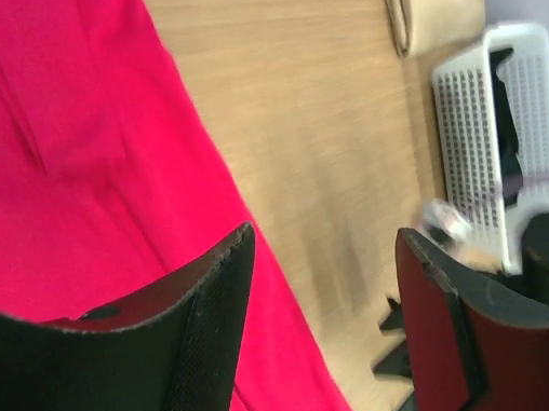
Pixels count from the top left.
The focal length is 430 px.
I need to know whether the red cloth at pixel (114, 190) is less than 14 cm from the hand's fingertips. No.
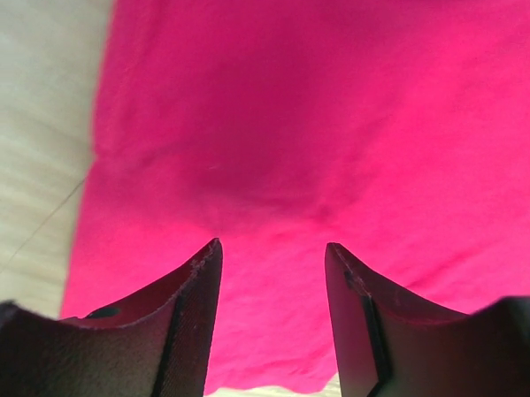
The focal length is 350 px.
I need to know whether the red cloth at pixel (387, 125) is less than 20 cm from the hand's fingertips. Yes.
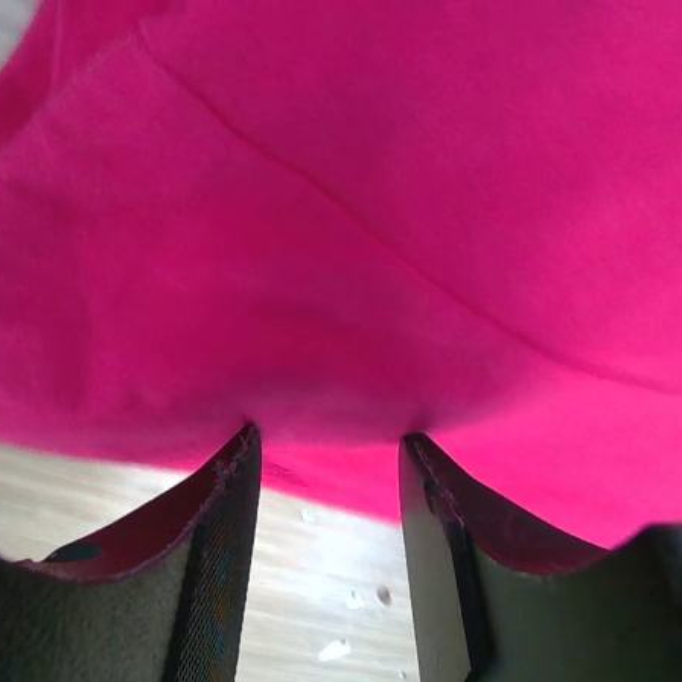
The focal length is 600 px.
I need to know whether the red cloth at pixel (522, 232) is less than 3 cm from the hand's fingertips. No.
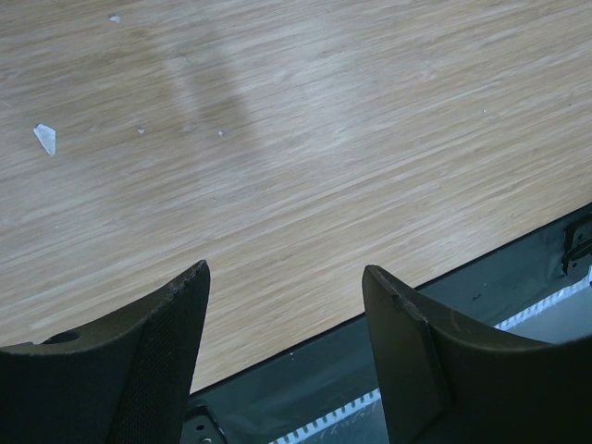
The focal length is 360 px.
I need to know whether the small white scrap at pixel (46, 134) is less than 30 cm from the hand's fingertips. Yes.
